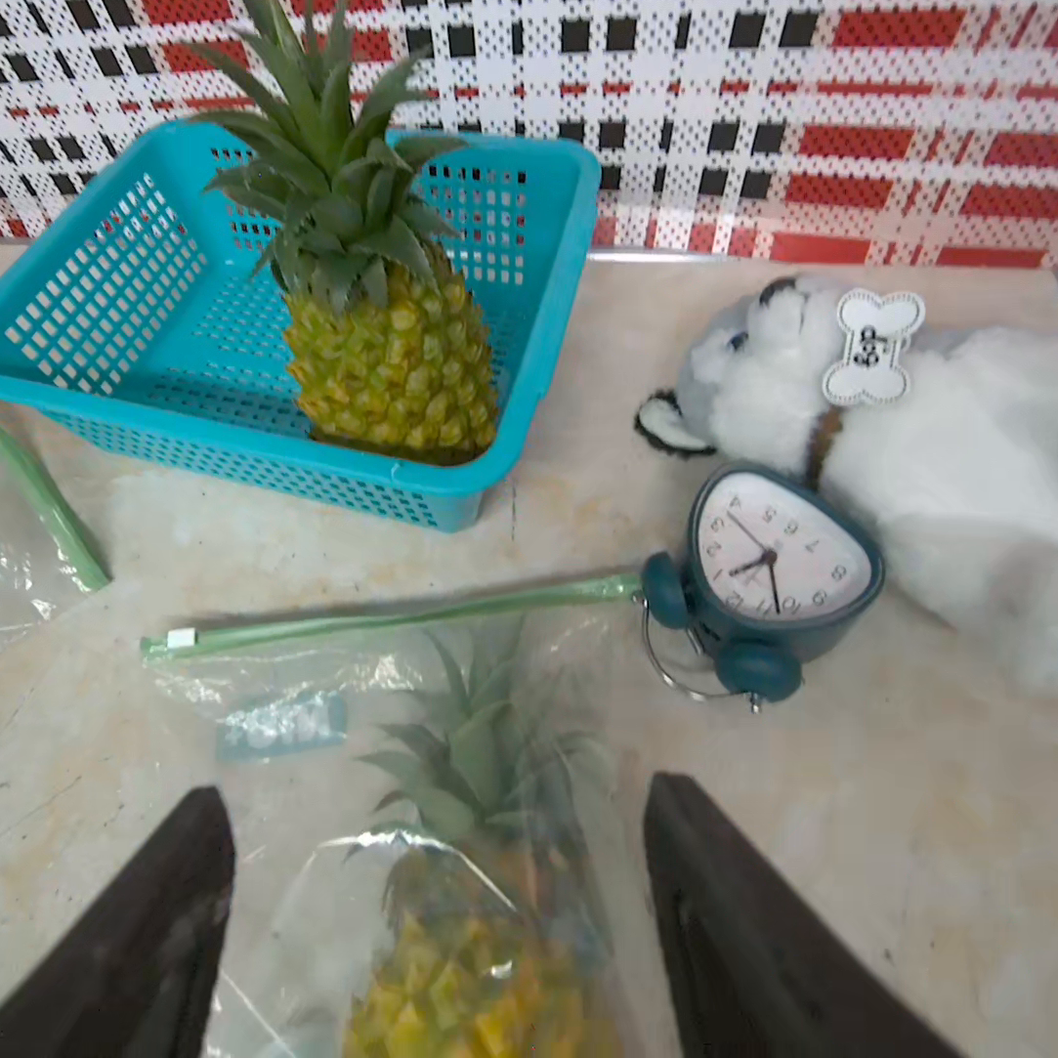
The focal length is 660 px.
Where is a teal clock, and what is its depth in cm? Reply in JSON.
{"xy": [774, 583], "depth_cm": 30.8}
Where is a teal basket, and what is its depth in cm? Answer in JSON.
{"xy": [129, 327], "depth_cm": 50.2}
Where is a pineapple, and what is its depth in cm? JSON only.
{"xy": [390, 343], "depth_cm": 31.0}
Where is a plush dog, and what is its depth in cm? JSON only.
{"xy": [1047, 482], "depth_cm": 26.8}
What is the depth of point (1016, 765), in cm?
29.8
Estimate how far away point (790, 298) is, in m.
0.328
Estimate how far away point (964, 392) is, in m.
0.284
